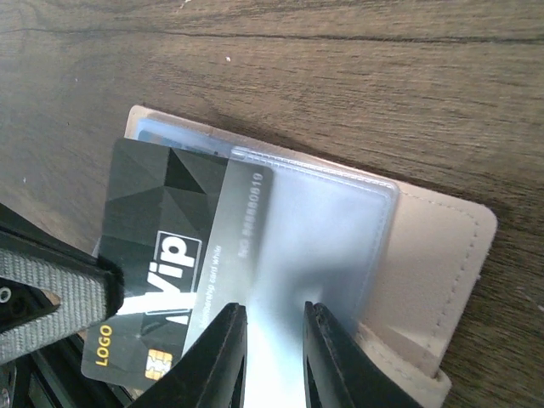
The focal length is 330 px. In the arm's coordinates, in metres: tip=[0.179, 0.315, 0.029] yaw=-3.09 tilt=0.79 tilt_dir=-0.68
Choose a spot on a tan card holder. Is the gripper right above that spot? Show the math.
Tan card holder: pixel (433, 272)
Going straight down, the gripper lands at: (288, 318)
Error right in the picture: about 0.040 m
Error up in the picture: about 0.017 m
Picture right, in the arm's axes = (cos(yaw), sin(yaw)) = (cos(-3.09), sin(-3.09)) = (-0.999, -0.052)
Picture up, in the arm's axes = (-sin(yaw), cos(yaw)) = (0.052, -0.999)
Move = error right * picture right + error up * picture up = 0.040 * (-0.999, -0.052) + 0.017 * (0.052, -0.999) = (-0.039, -0.019) m
New position = tip + move = (0.179, 0.315) + (-0.039, -0.019) = (0.140, 0.296) m
Length of the move = sqrt((-0.039)^2 + (-0.019)^2) = 0.043 m
Lined up (within 0.02 m)? 0.043 >= 0.02, so no
